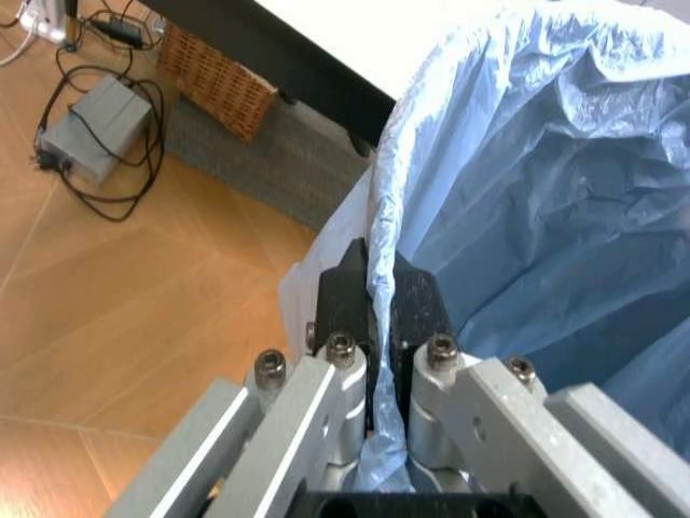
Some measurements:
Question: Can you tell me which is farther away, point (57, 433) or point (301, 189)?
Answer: point (301, 189)

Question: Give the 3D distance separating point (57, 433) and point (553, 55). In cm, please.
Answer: 87.5 cm

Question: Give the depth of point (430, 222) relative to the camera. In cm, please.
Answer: 18.0 cm

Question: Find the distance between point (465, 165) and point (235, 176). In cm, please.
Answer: 101.3 cm

